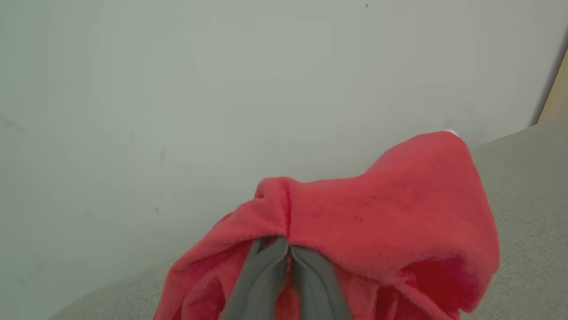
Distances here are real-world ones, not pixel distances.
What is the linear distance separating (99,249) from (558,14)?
107.4 centimetres

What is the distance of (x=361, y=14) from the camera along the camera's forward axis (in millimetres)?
458

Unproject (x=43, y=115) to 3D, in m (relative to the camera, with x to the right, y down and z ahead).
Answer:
(-0.282, -0.052, 0.341)

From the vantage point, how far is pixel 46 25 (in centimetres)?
31.6

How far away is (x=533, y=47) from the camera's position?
2.165 ft

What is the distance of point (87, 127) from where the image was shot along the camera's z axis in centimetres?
36.4

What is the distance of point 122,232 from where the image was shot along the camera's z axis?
429 mm

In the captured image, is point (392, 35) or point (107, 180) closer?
point (107, 180)

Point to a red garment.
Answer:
[387,216]

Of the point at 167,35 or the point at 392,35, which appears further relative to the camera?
the point at 392,35

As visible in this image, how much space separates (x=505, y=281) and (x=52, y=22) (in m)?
0.48

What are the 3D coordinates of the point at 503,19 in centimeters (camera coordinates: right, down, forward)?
(45.1, -29.0, 58.7)

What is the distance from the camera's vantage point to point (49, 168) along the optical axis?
361mm

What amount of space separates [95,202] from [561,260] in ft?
1.69

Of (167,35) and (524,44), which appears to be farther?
(524,44)

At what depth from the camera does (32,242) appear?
0.38 m

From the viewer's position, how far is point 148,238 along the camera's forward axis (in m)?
0.45

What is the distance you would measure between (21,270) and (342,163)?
1.763 ft
